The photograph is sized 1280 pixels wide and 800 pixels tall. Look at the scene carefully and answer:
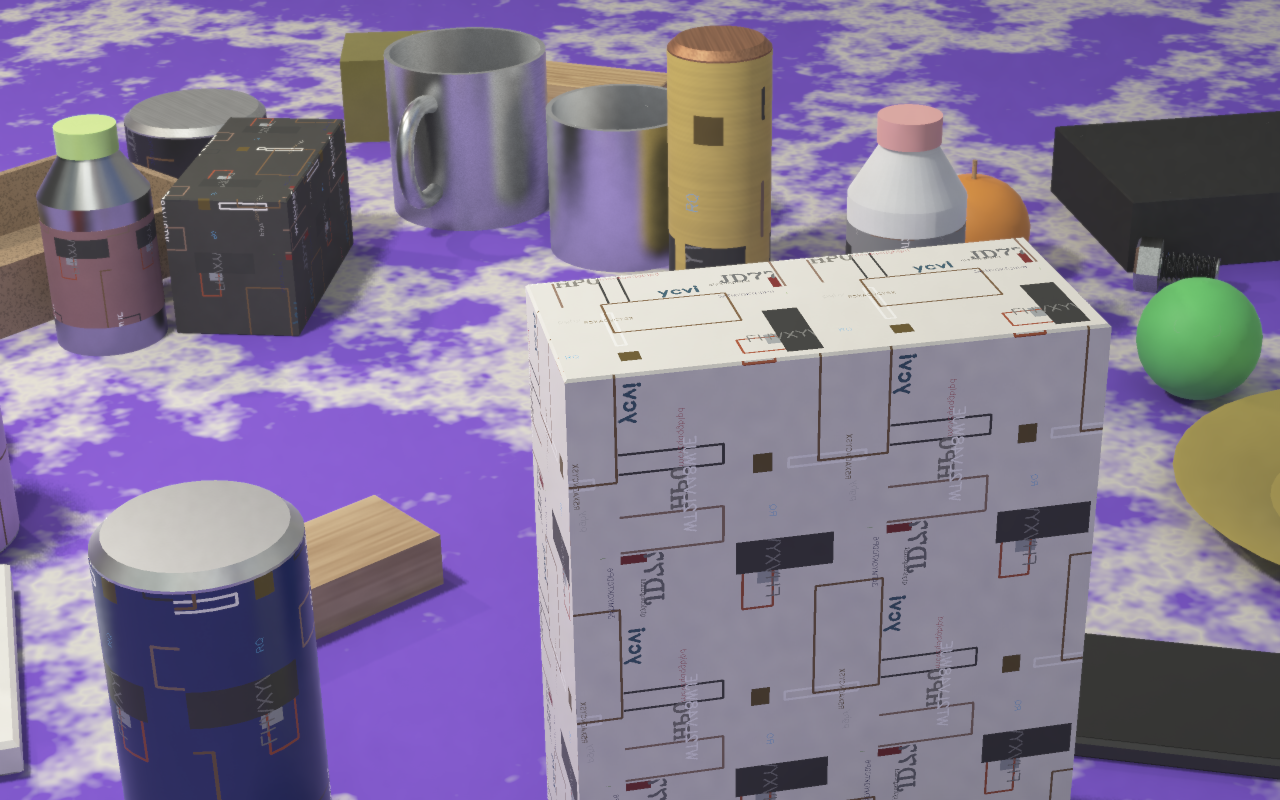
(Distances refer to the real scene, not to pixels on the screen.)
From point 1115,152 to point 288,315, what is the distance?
46.3 cm

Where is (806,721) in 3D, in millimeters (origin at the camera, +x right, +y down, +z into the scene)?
(49, 94, 626)

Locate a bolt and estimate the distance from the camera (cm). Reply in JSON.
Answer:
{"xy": [1167, 265], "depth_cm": 110.7}

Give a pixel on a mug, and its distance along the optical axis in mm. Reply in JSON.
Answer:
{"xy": [468, 127], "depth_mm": 1182}

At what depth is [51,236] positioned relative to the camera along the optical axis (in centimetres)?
104.4

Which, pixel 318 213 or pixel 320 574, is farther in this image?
pixel 318 213

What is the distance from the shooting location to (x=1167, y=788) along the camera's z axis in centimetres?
73.4

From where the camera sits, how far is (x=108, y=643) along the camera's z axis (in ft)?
2.153

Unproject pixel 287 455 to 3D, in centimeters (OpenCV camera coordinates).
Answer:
(-15.9, 2.5, 96.6)

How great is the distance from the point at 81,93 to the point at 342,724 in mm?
790

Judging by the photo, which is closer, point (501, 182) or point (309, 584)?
point (309, 584)

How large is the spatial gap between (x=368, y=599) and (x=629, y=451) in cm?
29.0

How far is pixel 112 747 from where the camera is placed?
2.513 feet

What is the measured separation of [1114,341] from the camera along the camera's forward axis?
1.061 metres

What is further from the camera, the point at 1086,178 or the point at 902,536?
the point at 1086,178

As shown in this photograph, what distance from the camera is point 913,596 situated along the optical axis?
0.615 meters

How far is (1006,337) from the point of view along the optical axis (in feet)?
1.916

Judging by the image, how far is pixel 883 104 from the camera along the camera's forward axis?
4.583 ft

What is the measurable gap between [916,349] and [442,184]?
0.654 m
